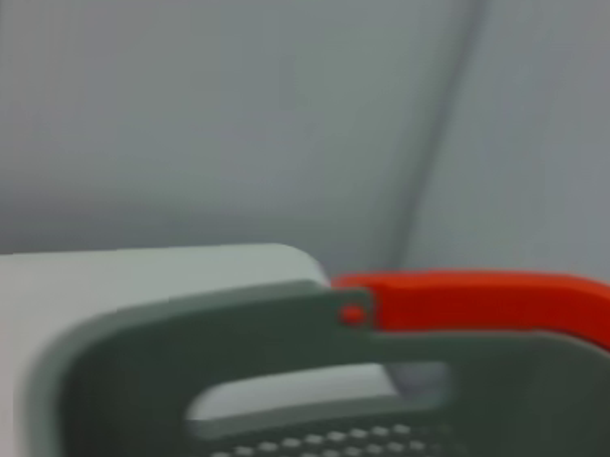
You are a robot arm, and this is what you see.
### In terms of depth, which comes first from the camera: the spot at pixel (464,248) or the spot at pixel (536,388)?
spot at pixel (536,388)

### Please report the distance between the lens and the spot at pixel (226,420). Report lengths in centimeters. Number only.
37.8

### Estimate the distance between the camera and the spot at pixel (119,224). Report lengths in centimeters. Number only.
71.2

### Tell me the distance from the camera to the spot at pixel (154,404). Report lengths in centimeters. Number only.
34.5

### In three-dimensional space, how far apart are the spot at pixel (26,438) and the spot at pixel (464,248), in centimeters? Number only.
48.9

